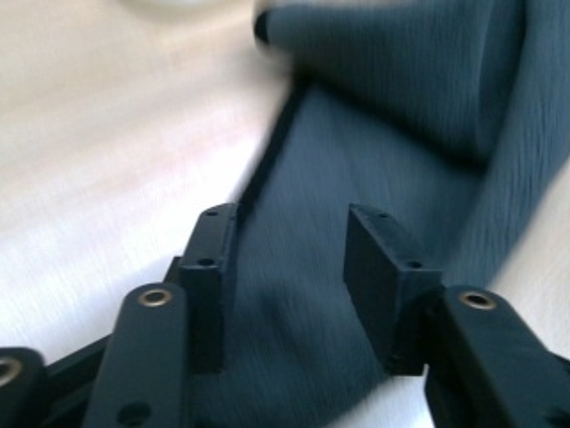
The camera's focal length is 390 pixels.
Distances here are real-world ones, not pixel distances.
Q: How far off is point (398, 320) from point (415, 86)?
A: Approx. 0.145 m
Q: Which is the far one, point (159, 189) or point (54, 273)?
A: Point (159, 189)
Q: Farther one, point (398, 320) or point (170, 104)?
A: Point (170, 104)
Q: Between point (189, 145) and point (159, 189), what's the distance?
A: Approx. 0.027 m
Q: Point (415, 86) is how far from the camera?
A: Approx. 0.190 m
